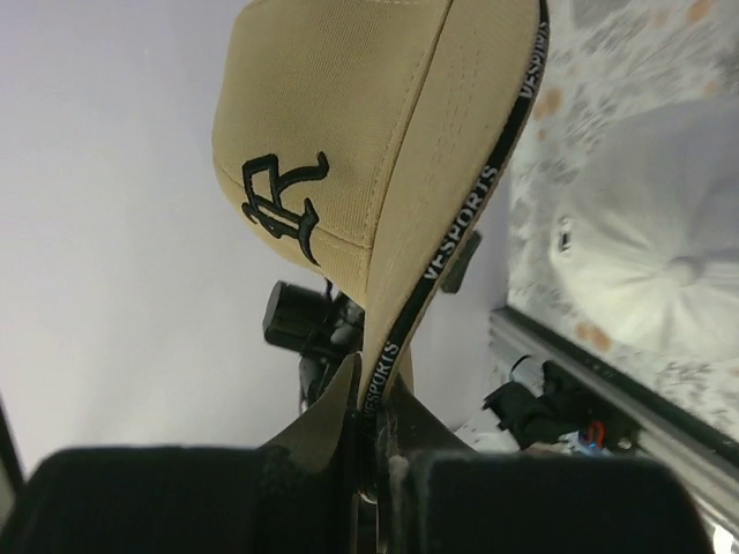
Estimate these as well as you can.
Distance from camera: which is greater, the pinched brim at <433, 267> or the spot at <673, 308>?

the spot at <673, 308>

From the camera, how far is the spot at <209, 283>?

approx. 80.6 centimetres

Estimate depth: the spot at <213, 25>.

approx. 68.3 centimetres

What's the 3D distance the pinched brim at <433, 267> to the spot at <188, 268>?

approx. 77.6 centimetres

